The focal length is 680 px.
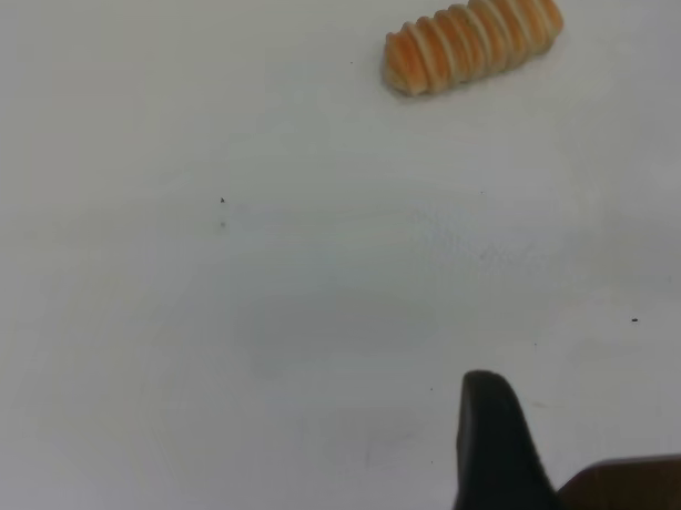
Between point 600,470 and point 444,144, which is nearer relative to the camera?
point 600,470

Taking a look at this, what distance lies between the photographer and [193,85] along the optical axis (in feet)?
1.817

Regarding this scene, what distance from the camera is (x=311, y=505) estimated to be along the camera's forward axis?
15.90 inches

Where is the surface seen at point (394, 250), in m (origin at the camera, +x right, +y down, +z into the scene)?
(0.038, -0.004, 0.481)

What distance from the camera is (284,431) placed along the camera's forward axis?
0.424 metres

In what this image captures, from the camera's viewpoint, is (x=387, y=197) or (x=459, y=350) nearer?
(x=459, y=350)

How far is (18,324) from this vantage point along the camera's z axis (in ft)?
1.519

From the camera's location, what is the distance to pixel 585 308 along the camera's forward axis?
457 mm

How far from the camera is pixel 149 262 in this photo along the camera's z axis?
1.581 feet

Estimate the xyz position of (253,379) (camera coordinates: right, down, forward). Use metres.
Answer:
(-0.056, 0.081, 0.440)

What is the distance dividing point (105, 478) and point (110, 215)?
7.38 inches

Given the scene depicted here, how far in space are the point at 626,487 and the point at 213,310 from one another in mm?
281

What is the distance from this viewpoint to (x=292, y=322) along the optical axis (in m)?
0.458

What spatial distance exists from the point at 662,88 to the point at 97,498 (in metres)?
0.503

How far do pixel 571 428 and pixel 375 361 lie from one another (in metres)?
0.128

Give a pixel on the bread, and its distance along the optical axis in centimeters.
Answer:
(471, 41), 51.8 centimeters

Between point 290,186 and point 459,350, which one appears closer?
point 459,350

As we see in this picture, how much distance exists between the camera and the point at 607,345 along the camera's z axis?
44.4 cm
